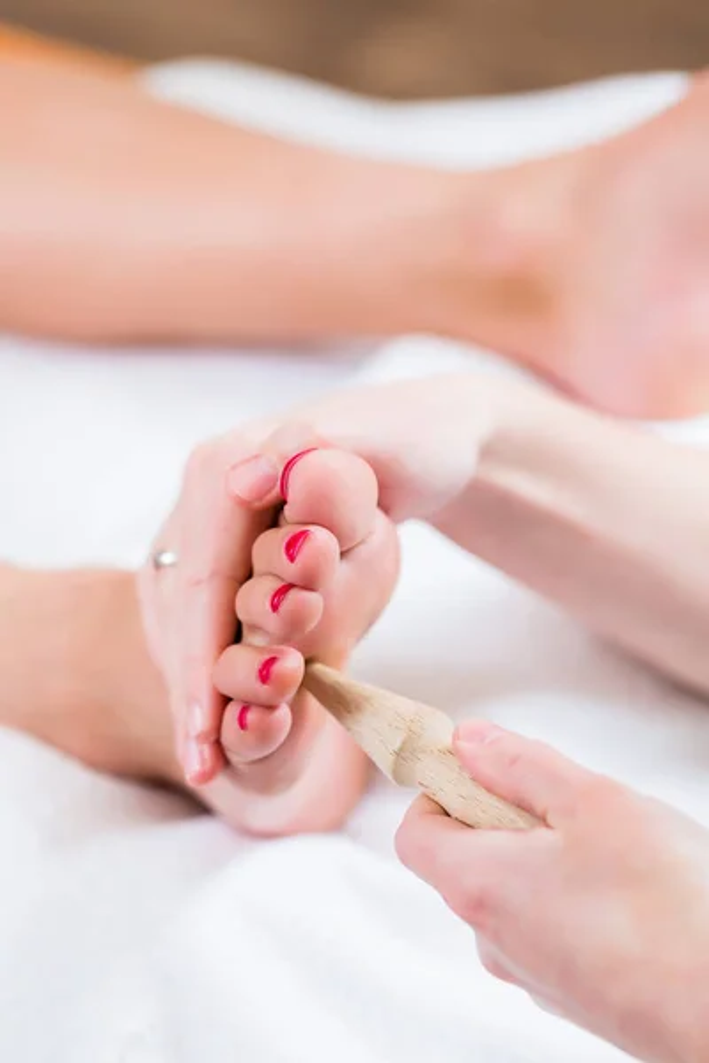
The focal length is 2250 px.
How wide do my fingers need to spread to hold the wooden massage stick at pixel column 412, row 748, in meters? About 0.025 meters
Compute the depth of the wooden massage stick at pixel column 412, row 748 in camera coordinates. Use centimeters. About 65.9 centimeters
